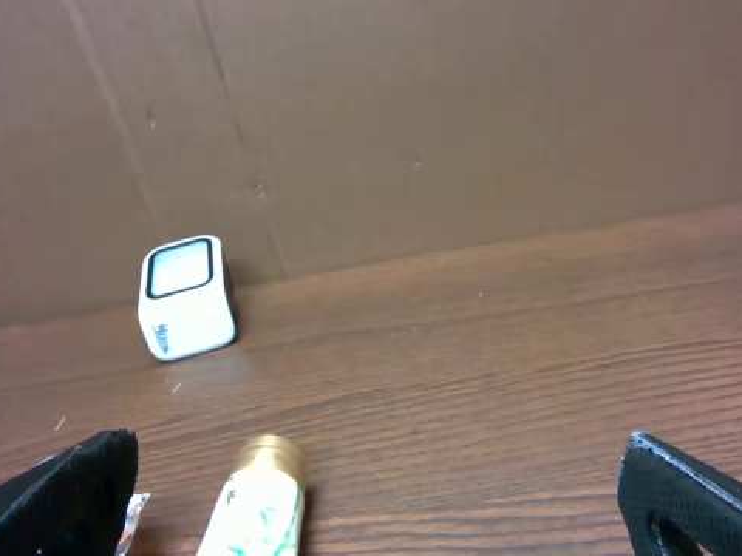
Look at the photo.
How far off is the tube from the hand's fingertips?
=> 8.1 inches, roughly.
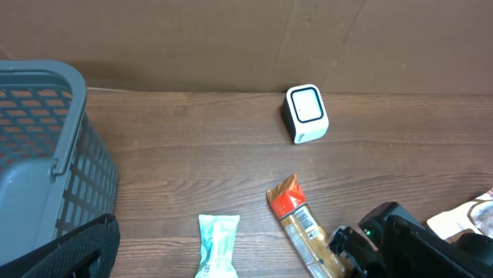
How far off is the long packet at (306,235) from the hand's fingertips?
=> 17.7 inches, roughly.
